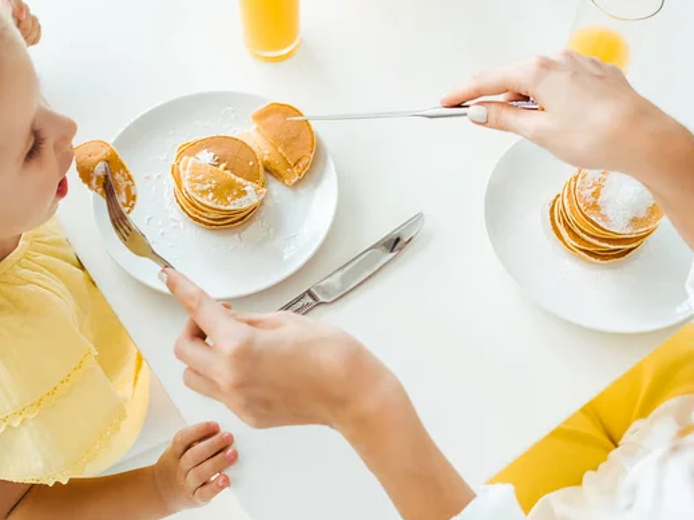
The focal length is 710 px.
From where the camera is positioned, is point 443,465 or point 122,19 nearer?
point 443,465

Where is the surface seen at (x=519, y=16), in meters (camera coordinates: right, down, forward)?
(0.26, -0.37, 1.08)

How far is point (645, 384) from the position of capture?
1.02m

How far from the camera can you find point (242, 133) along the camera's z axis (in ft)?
3.07

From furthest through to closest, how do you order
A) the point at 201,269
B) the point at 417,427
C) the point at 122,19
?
1. the point at 122,19
2. the point at 201,269
3. the point at 417,427

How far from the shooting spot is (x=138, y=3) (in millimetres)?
1056

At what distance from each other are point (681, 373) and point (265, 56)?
0.74 metres

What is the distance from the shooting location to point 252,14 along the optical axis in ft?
3.17

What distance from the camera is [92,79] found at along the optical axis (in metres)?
0.98

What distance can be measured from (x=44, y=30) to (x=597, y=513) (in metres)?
1.00

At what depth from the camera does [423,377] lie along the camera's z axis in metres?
0.82

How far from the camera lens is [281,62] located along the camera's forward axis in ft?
3.35

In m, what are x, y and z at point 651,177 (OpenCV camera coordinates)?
(0.33, -0.09, 0.78)

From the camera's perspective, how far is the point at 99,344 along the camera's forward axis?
97 cm

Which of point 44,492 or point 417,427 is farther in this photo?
point 44,492

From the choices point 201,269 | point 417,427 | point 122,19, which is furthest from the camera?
point 122,19

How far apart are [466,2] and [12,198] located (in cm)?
72

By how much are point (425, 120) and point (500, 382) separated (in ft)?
1.24

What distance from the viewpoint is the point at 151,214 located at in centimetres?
90

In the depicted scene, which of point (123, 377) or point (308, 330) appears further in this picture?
point (123, 377)

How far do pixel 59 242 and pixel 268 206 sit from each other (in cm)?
28

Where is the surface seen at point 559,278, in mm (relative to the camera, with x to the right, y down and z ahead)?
(262, 23, 884)

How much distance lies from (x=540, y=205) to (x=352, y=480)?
43 cm
